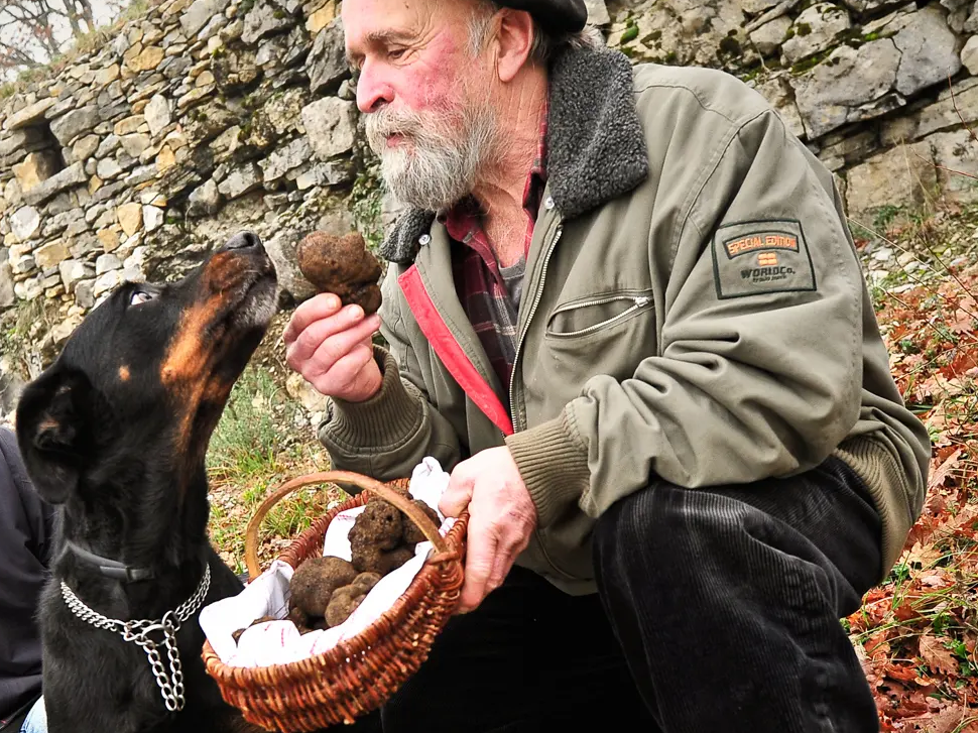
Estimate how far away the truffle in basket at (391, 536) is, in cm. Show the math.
Edge pixels: (404, 512), (356, 570)
Actual span ≈ 16.1 cm
Span in the image = √((404 − 356)² + (570 − 512)²) = 75 px
Focal length ≈ 970 px
Depth = focal length × actual span / span in the image = 970 × 16.1 / 75 = 208.2 cm
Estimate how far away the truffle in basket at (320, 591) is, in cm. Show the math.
Edge pixels: (344, 559), (296, 623)
Actual span ≈ 16.9 cm
Span in the image = √((344 − 296)² + (623 − 559)²) = 80 px
Depth = focal length × actual span / span in the image = 970 × 16.9 / 80 = 204.9 cm
